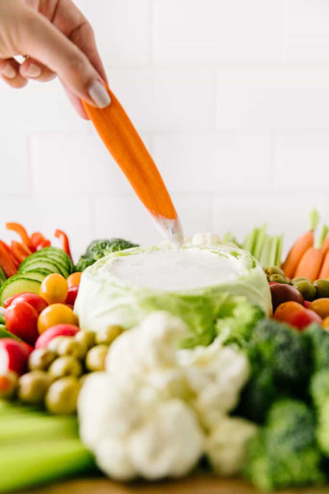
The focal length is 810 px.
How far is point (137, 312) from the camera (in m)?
0.54
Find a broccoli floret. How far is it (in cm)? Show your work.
Pixel: (273, 367)
Edge pixels: (256, 420), (287, 326)
Size in pixels = sqrt((287 - 256)^2 + (420 - 326)^2) = 99 px
Actual size ≈ 5.6 cm
Depth = focal length * actual size / size in pixels = 810 * 5.6 / 99 = 45.8 cm
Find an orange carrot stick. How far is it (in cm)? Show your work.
Pixel: (134, 161)
Edge pixels: (84, 101), (178, 235)
Size in pixels = sqrt((178 - 84)^2 + (235 - 101)^2) = 164 px
Actual size ≈ 12.3 cm
Depth = focal length * actual size / size in pixels = 810 * 12.3 / 164 = 60.8 cm
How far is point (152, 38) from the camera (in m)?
0.93
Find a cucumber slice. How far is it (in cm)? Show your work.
Pixel: (43, 266)
Edge pixels: (20, 265), (65, 267)
Size in pixels = sqrt((65 - 20)^2 + (267 - 265)^2) = 45 px
Actual size ≈ 4.2 cm
Depth = focal length * actual size / size in pixels = 810 * 4.2 / 45 = 75.6 cm
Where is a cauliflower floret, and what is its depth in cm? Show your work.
Pixel: (215, 378)
Edge pixels: (213, 426), (215, 339)
Size in pixels = sqrt((215 - 213)^2 + (426 - 339)^2) = 87 px
Actual size ≈ 4.8 cm
Depth = focal length * actual size / size in pixels = 810 * 4.8 / 87 = 44.7 cm
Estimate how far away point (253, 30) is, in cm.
92.4
